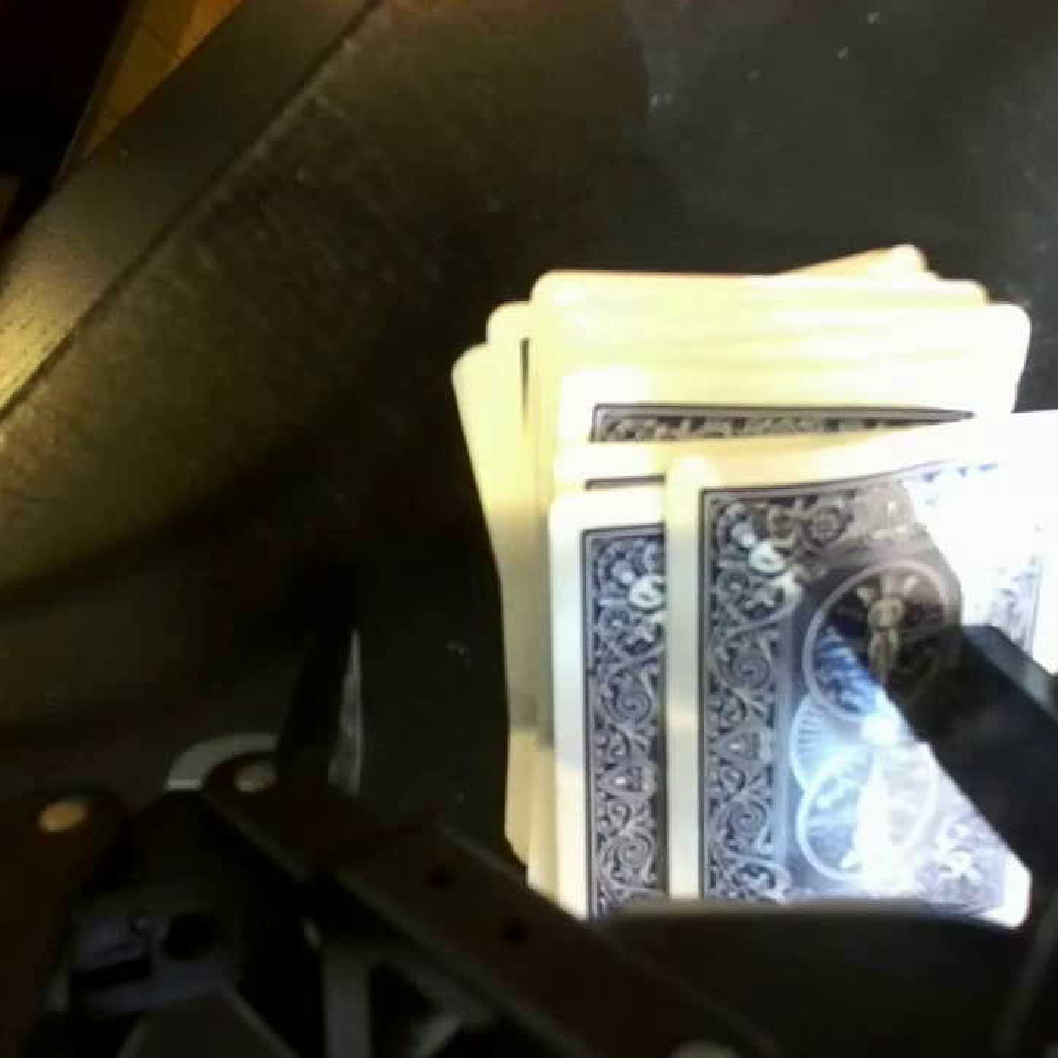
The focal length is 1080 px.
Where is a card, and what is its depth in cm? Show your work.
Pixel: (604, 523)
Edges: (553, 702), (662, 700)
Size in the image = √((662 - 553)² + (702 - 700)²) = 109 px
Real size ≈ 1.5 cm
Distance from the camera = focal length · real size / size in the image = 1080 · 1.5 / 109 = 14.9 cm
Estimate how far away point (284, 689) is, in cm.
16.4
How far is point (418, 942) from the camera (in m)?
0.084
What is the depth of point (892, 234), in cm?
14.9
